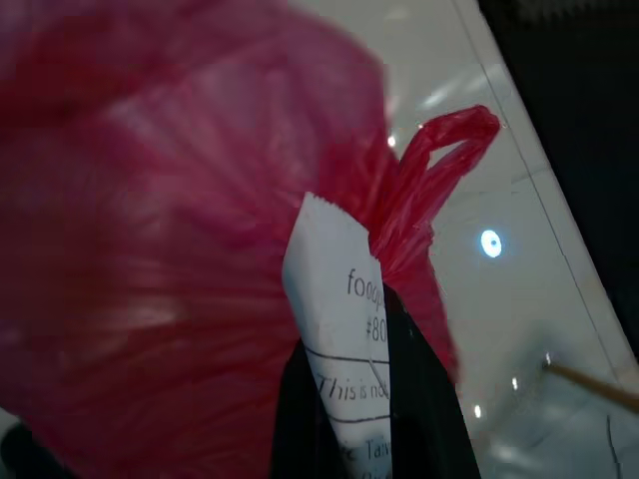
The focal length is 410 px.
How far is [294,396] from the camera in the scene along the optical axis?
0.211ft

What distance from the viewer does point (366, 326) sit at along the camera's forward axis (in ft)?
0.247

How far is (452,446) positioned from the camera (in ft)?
0.211

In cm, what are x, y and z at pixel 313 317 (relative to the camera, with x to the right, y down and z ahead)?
(-0.1, 1.4, 6.7)

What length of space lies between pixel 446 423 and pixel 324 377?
2.2 centimetres

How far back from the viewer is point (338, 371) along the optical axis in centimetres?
6.6

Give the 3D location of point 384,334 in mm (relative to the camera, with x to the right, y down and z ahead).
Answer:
(13, 19, 78)

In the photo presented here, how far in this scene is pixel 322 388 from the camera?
62 millimetres

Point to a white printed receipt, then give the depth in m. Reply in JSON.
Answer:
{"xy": [344, 329], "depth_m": 0.070}

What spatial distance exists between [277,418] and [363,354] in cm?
1.8

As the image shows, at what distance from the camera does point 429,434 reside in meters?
0.064

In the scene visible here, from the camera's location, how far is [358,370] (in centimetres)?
6.8

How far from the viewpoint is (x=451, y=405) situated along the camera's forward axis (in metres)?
0.069
